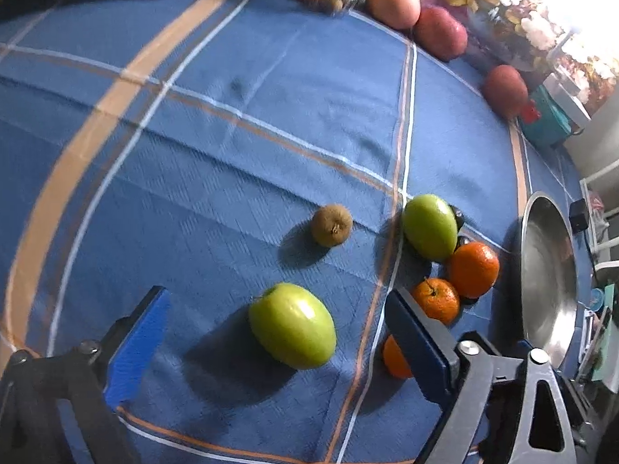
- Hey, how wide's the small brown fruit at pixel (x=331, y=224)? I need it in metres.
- Approximately 0.025 metres.
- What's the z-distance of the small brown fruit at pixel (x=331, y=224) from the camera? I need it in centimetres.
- 16.0 centimetres or so.
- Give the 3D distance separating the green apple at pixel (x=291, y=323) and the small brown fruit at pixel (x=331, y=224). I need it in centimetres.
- 6.3 centimetres
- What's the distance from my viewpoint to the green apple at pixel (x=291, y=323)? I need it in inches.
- Roughly 4.9 inches.
